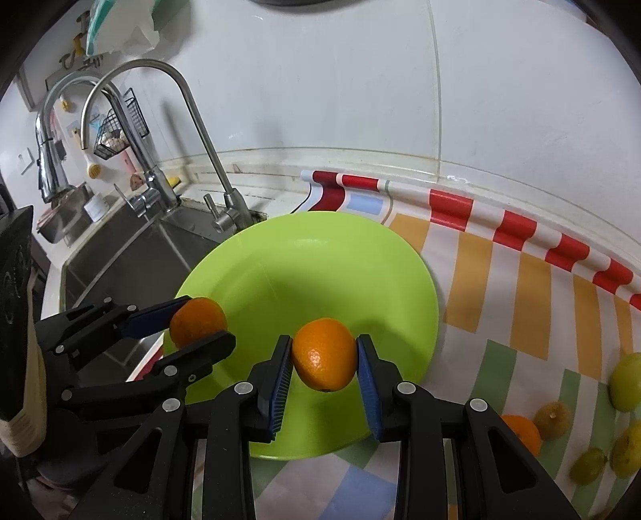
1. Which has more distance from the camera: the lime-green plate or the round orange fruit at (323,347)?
lime-green plate
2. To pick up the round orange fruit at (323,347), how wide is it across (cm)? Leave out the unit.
2.9
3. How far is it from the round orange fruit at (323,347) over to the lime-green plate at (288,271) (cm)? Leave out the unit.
12.5
